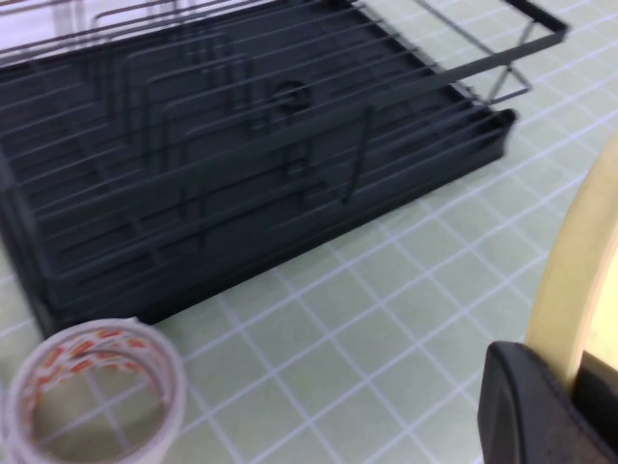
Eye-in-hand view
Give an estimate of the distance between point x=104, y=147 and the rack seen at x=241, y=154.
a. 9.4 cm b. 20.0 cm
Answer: b
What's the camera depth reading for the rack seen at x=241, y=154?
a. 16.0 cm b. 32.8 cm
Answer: b
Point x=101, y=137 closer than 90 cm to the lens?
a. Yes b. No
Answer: a
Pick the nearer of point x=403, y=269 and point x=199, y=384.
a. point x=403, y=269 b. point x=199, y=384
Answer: b
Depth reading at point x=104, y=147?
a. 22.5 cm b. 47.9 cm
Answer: b
